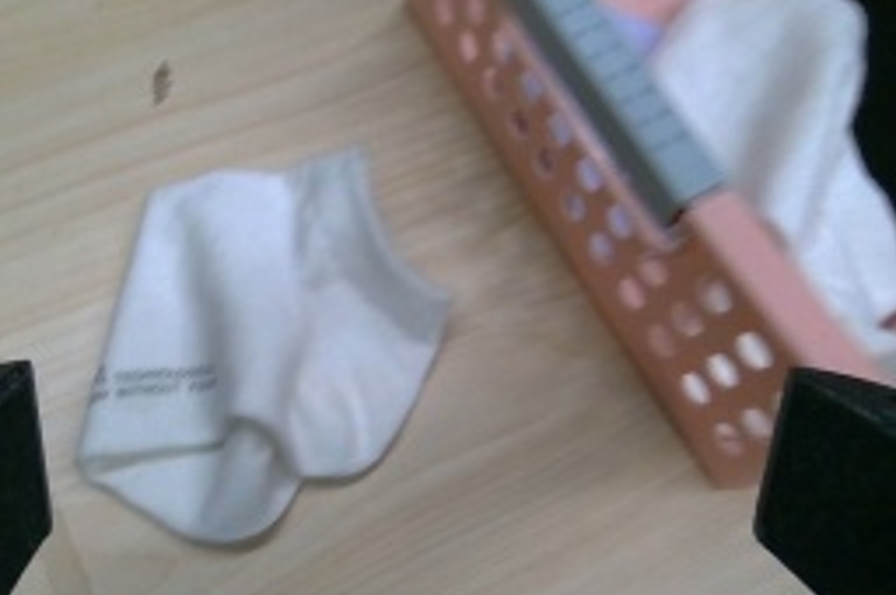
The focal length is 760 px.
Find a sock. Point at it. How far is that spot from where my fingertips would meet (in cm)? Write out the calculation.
Where the fingertips would meet: pixel (414, 442), depth ≈ 11.4 cm
Sock: pixel (264, 369), depth ≈ 21.9 cm
Ahead = object depth − fingertip depth = 21.9 − 11.4 = 10.5 cm
Right of the fingertips ≈ -3.4 cm
Down from the fingertips ≈ -1.4 cm
Total distance = √(ahead² + right² + down²) = √(10.5² + (-3.4)² + (-1.4)²) = 11.1 cm
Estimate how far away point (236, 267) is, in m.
0.22
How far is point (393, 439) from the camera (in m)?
0.22
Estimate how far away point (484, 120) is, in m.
0.24
